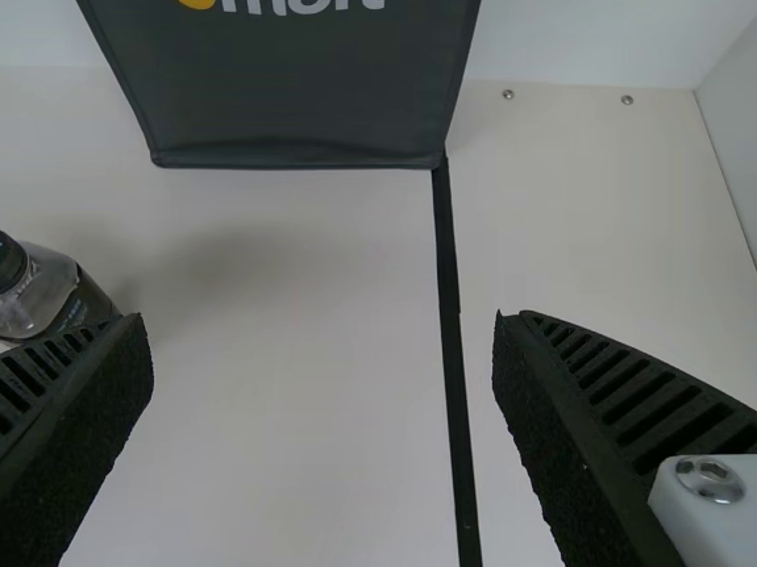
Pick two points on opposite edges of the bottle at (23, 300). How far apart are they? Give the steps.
Physical span ≈ 6.3 cm
Opposite edges: (8, 341), (43, 247)
Span in pixels = √((43 - 8)² + (341 - 247)²) = 100 px
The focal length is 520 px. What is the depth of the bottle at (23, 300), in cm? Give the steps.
Distance from the camera = focal length · physical span / span in pixels = 520 · 6.3 / 100 = 32.8 cm
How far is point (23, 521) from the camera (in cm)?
6.9
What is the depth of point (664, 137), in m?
0.573
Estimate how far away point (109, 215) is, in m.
0.500
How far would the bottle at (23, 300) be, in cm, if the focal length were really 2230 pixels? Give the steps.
Distance from the camera = focal length · physical span / span in pixels = 2230 · 6.3 / 100 = 140.5 cm
